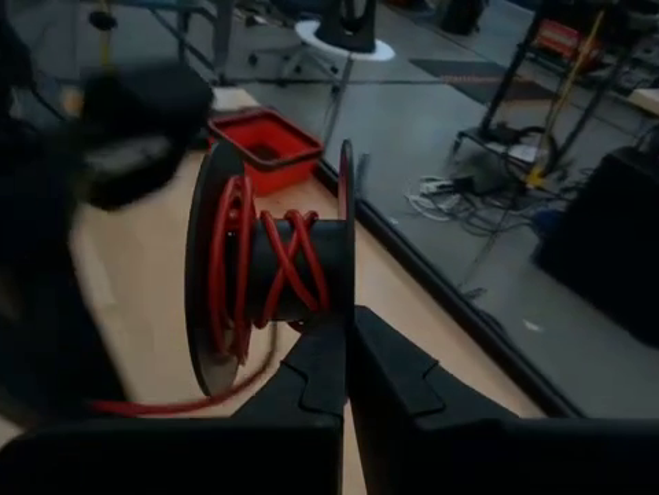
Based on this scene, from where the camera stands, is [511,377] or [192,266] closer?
[192,266]

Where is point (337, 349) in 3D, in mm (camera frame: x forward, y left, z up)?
(79, -1, -18)

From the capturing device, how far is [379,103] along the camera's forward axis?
3.127m

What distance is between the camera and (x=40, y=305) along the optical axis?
0.110 m

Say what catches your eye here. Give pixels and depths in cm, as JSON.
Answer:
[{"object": "black spool", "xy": [271, 268], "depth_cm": 11.5}]

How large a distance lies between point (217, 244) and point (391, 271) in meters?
0.410

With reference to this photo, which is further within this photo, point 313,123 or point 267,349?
point 313,123

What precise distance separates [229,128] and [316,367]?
544 millimetres

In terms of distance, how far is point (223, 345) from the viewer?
0.375 ft

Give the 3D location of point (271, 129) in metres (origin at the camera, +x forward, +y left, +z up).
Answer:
(0.613, 0.081, 0.162)

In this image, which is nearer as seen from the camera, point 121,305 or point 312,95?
point 121,305

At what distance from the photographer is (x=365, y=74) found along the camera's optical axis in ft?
11.626

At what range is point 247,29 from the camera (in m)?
3.447

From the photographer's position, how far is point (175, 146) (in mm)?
172

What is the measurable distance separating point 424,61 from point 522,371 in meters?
4.323

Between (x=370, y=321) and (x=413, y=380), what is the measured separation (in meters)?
0.027

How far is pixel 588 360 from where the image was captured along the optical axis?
1.706 metres

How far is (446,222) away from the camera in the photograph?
216.7 centimetres
